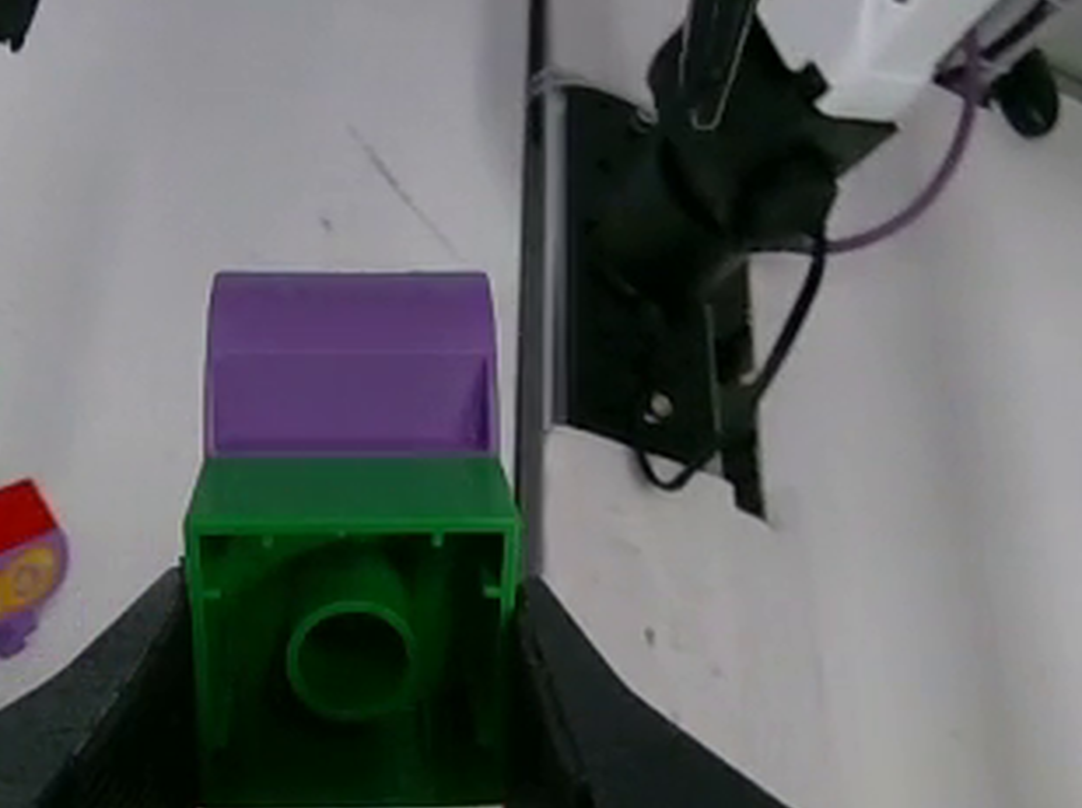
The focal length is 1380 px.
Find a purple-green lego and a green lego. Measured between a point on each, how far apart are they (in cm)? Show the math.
Purple-green lego: pixel (327, 362), depth ≈ 14.7 cm
Green lego: pixel (351, 578), depth ≈ 13.2 cm
Difference across the image ≈ 2.2 cm
Depth difference = 14.7 - 13.2 = 1.5 cm
Distance = sqrt(difference across the image^2 + depth difference^2) = sqrt(2.2^2 + 1.5^2) = 2.7 cm
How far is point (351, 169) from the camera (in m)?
0.59
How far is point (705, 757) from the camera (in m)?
0.10
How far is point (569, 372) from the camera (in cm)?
57.6
